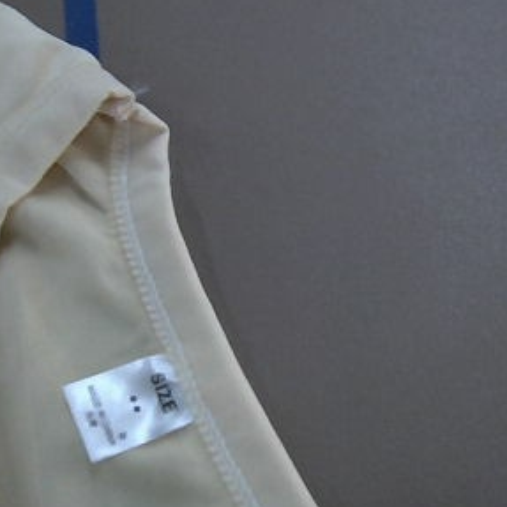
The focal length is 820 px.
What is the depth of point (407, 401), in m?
0.20
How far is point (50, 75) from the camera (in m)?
0.23
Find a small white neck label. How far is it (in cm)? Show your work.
Pixel: (126, 407)
Edges: (76, 425), (179, 385)
Span in the image = sqrt((179 - 76)^2 + (425 - 385)^2) = 110 px
Physical span: about 2.7 cm
Distance = focal length * physical span / span in the image = 820 * 2.7 / 110 = 20.1 cm
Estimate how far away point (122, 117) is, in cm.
22.6
